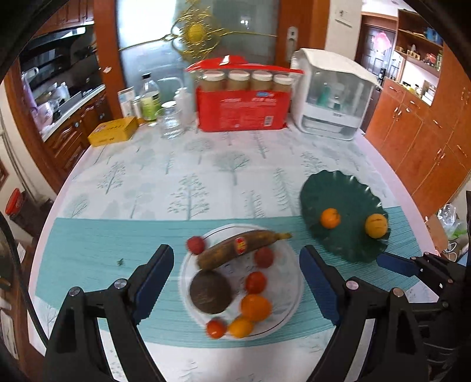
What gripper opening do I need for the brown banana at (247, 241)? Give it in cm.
roughly 3.2 centimeters
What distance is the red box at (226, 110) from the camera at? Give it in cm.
roughly 47.4 centimeters
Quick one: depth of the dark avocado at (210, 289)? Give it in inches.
roughly 8.3 inches
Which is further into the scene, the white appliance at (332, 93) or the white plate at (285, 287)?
the white appliance
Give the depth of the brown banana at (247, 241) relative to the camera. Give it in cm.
roughly 27.5 centimeters
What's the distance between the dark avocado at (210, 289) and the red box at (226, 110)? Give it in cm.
roughly 45.5 centimeters
